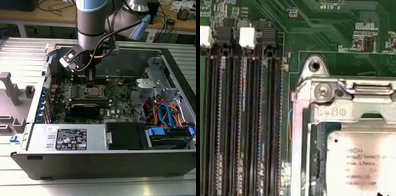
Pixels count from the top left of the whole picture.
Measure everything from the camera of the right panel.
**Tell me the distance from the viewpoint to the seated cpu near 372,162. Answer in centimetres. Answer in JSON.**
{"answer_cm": 18.0}

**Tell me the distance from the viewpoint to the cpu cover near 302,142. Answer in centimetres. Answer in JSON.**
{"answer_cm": 19.1}

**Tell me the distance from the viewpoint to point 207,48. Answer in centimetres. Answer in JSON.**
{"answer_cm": 18.1}

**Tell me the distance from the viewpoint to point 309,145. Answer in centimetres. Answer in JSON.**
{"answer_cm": 19.0}

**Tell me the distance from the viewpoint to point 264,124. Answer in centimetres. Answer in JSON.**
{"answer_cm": 19.2}

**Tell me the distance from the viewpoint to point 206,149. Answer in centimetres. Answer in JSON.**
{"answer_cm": 19.6}

